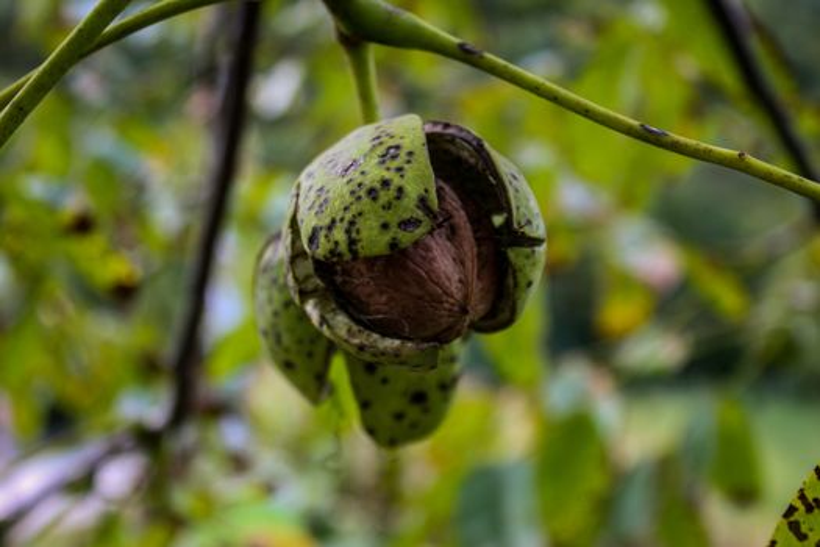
The estimated depth of the thin twig at pixel (361, 74) from the camera is 33.2 cm.
From the viewpoint of this photo, the green spotted shell at pixel (400, 214) is 29.3 cm away.
The segment joining the thin twig at pixel (361, 74) and the green spotted shell at pixel (400, 214) has a length of 5.1 cm.
To grasp the green spotted shell at pixel (400, 214), the gripper must open about 4.8 cm.
Width-wise, the thin twig at pixel (361, 74) comes in at 0.5 cm.
